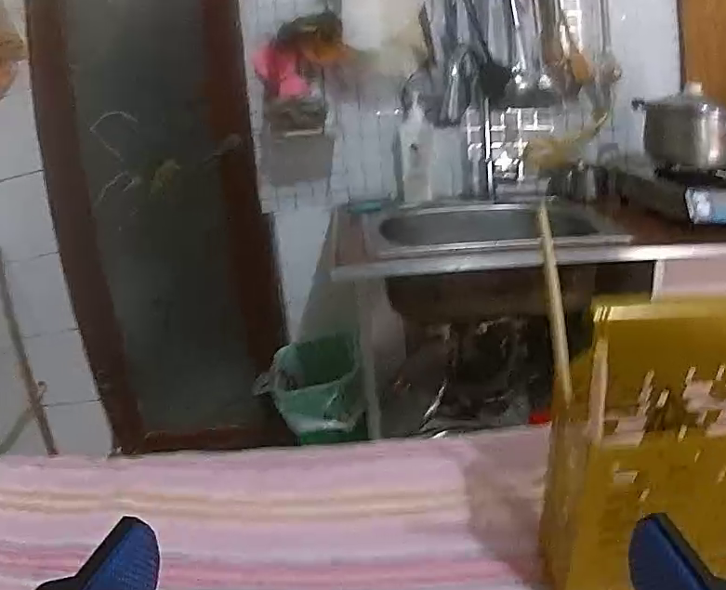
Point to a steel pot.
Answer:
(687, 133)

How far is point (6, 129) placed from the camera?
1.404m

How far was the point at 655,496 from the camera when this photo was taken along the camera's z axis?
24.3 cm

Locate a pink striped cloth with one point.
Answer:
[297,542]

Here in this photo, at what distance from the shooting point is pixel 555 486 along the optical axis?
302 millimetres

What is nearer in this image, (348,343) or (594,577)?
(594,577)

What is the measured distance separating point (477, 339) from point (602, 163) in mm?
597

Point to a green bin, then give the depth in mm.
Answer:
(321, 388), 1257 mm

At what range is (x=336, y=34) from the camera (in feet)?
4.159

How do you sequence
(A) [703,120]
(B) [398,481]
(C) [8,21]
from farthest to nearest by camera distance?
(C) [8,21], (A) [703,120], (B) [398,481]

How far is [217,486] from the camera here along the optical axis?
420 mm

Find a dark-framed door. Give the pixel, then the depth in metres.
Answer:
(149,142), 1.467 metres

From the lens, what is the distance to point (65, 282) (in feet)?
5.145

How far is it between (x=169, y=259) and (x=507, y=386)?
98.9cm

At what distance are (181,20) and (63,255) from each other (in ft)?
2.467

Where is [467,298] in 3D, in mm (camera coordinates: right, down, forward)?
(200, 5, 1093)

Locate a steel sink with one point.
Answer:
(482, 230)

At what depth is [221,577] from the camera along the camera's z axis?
1.071ft

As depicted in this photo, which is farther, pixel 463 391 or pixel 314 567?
pixel 463 391

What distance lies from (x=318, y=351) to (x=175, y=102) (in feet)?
2.554

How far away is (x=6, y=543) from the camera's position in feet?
1.159

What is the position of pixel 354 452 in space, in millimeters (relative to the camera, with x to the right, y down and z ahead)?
(-7, 126, 452)
